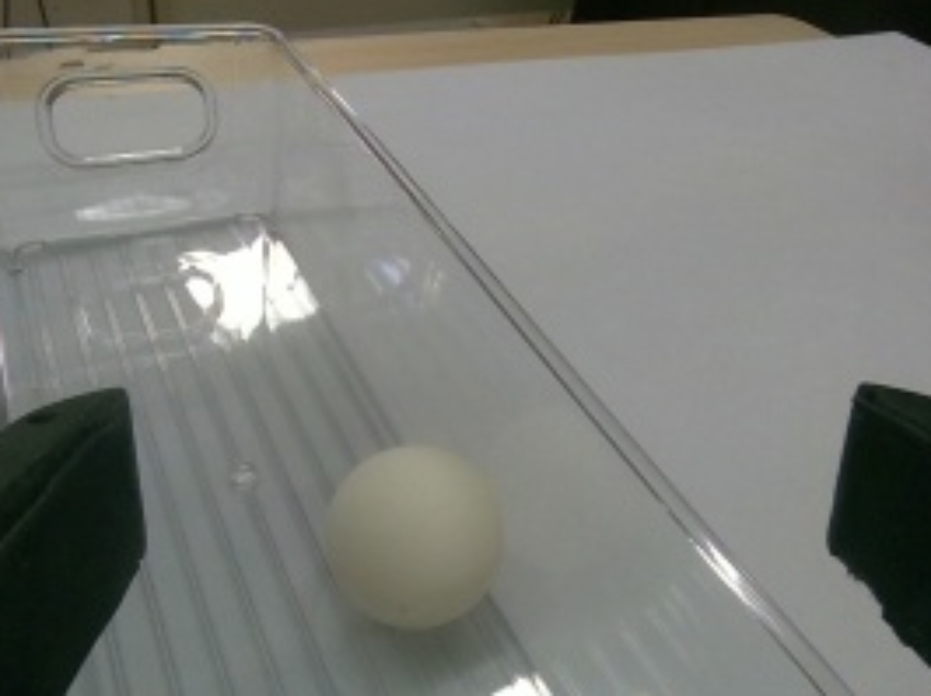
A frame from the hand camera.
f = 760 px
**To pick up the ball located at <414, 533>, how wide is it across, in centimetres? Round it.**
4 centimetres

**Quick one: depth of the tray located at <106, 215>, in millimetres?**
287 millimetres

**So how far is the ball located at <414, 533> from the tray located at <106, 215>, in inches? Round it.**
8 inches

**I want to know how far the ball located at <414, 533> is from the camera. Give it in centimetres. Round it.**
16 centimetres

